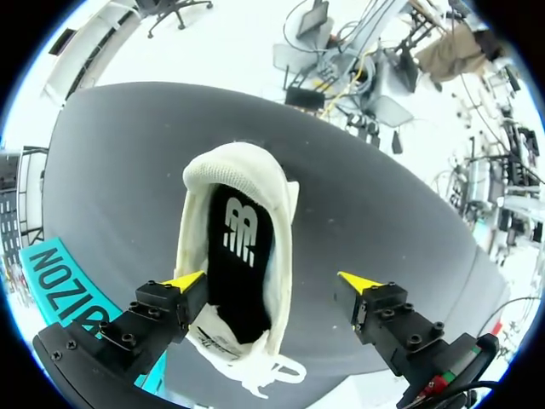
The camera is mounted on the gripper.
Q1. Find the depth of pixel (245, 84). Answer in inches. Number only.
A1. 34.4

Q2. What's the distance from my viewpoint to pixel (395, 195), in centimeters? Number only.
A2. 19.2

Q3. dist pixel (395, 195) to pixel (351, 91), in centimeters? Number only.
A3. 85.0

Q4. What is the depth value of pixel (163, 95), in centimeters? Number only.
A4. 17.5

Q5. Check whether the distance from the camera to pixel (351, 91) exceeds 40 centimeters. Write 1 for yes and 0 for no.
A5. 1

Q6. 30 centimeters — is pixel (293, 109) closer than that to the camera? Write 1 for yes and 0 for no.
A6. 1

